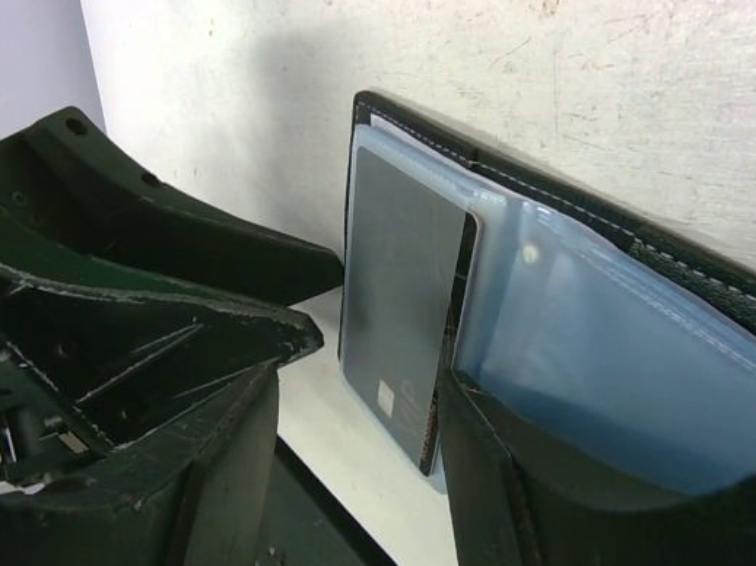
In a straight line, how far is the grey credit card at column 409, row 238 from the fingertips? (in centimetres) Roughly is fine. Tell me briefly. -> The gap is 4 cm.
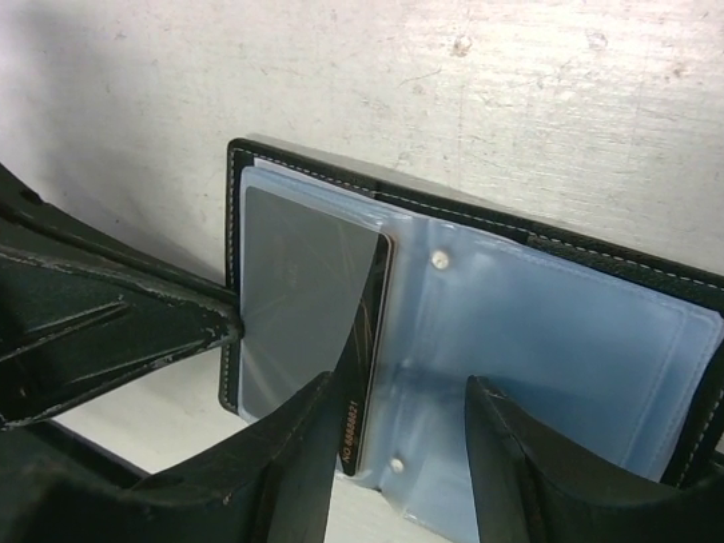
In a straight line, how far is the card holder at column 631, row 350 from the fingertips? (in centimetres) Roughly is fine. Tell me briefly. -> The gap is 6 cm.
